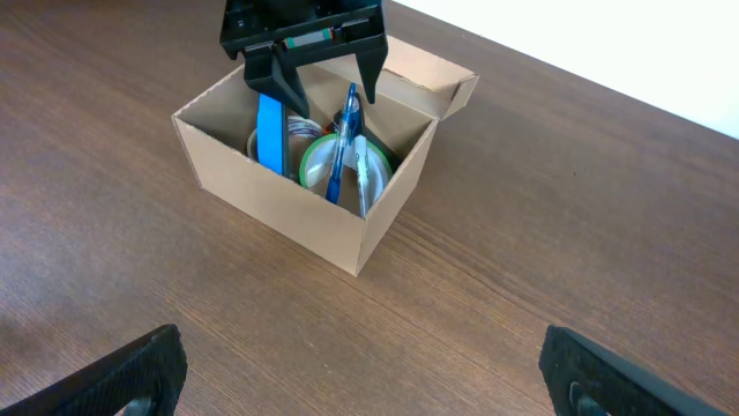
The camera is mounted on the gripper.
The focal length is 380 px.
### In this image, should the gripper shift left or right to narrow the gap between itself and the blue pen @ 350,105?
Left.

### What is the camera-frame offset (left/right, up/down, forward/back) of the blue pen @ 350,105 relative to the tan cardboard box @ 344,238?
0.3cm to the right / 12.2cm up / 4.4cm forward.

